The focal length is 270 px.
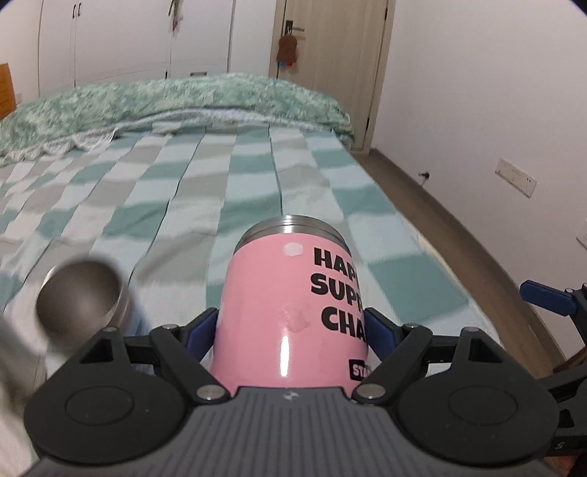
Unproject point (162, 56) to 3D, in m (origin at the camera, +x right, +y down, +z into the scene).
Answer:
(-0.939, -1.364, 1.466)

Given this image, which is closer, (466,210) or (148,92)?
(148,92)

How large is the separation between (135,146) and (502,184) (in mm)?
1507

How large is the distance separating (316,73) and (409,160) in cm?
95.8

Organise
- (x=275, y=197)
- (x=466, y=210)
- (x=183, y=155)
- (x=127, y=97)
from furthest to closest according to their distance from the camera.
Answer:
(x=466, y=210)
(x=127, y=97)
(x=183, y=155)
(x=275, y=197)

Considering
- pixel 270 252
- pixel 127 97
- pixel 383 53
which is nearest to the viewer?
pixel 270 252

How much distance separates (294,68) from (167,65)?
940 millimetres

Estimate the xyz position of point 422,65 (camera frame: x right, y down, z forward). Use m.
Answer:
(0.889, -1.232, 1.427)

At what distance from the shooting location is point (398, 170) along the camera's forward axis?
1916mm

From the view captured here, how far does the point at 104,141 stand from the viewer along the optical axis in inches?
27.06

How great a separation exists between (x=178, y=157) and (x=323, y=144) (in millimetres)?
378

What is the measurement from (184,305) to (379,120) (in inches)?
90.25

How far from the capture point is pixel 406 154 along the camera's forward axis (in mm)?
1801

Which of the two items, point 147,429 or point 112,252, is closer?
point 147,429

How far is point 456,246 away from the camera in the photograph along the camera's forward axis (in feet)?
4.230

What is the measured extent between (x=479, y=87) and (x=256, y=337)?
1626 mm

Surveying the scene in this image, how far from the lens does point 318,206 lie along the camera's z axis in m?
0.445

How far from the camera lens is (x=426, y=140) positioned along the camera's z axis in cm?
156.7

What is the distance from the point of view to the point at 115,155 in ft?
1.962

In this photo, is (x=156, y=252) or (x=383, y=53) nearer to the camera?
(x=156, y=252)

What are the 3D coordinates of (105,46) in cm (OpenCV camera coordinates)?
(-140.0, -148.3, 126.6)

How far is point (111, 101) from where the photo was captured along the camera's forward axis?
750 mm

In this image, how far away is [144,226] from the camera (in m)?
0.381
